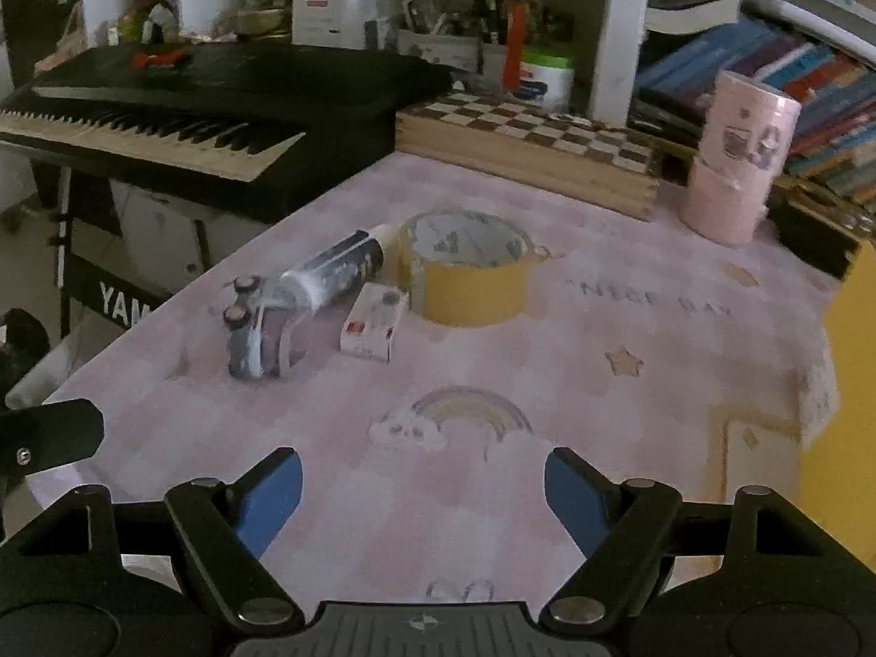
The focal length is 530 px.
Prompt: If you stuck a marker halfway between the pink canister and the white tube, which side of the marker would the white tube be on, left or right?
Response: Left

Prompt: To slide the pink canister toward the centre of the photo, which side of it should you push on, left or right?
Response: Right

Prompt: With one ping from a sonar on the camera, would it pick up the echo off the pink canister before the one off the grey toy car?
Response: No

Prompt: If claim one is that the small white box at (373, 321) is narrower than the pink canister and claim two is that the small white box at (373, 321) is wider than the pink canister, which is mistaken, claim one or claim two?
Response: Claim two

Prompt: If the photo is trimmed a little at a time from the top, which of the pink canister or the white tube gets cut off first?
Response: The pink canister

Prompt: Say the grey toy car is blown rightward. Does it drift toward the edge or the middle of the image?
Response: The middle

